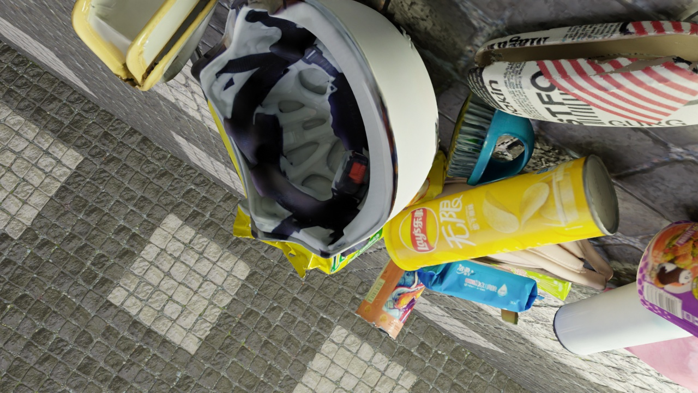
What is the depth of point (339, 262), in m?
0.576
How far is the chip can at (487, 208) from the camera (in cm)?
48.1
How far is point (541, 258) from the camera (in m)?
0.579
